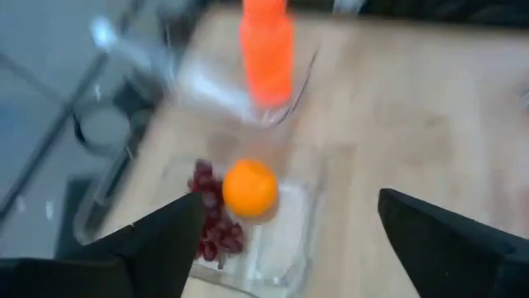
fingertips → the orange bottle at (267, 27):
28cm
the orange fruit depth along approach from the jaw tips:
21cm
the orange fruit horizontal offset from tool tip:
left: 3cm
